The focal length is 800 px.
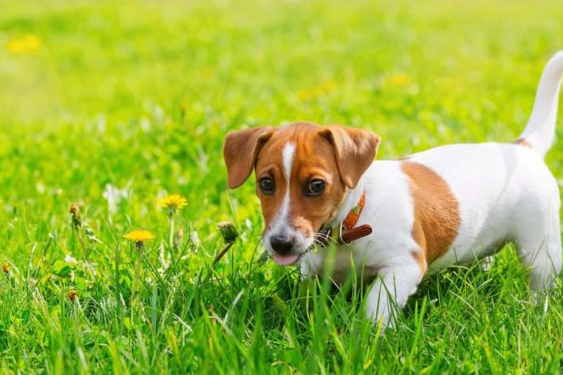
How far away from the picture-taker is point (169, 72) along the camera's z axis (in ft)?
27.8

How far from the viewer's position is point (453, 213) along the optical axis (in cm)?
341

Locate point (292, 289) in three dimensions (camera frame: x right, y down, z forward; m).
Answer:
(0.05, 0.43, 3.36)

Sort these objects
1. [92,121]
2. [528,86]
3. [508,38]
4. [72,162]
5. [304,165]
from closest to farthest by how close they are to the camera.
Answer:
1. [304,165]
2. [72,162]
3. [92,121]
4. [528,86]
5. [508,38]

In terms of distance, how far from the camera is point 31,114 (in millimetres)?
7241

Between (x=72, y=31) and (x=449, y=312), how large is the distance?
8.36 metres

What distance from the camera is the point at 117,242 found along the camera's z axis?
355 cm

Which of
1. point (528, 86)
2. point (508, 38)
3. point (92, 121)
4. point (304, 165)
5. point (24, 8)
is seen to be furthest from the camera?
point (24, 8)

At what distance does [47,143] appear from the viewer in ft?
17.8

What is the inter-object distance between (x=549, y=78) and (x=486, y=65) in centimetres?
429

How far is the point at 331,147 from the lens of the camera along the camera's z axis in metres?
3.01

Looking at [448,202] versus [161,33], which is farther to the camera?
[161,33]

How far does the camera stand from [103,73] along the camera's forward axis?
8.69 m

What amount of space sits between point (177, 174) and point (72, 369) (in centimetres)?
249

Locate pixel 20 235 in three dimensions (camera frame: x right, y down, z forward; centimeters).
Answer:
(-124, 23, 381)

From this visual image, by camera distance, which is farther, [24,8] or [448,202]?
[24,8]

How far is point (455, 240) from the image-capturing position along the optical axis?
343 cm

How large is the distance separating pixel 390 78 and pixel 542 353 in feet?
16.2

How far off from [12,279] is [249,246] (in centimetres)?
108

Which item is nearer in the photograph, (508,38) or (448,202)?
(448,202)

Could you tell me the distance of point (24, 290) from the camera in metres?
3.10

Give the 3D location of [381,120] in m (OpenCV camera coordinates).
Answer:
(0.78, -0.53, 6.25)

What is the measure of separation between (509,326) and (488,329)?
10 centimetres
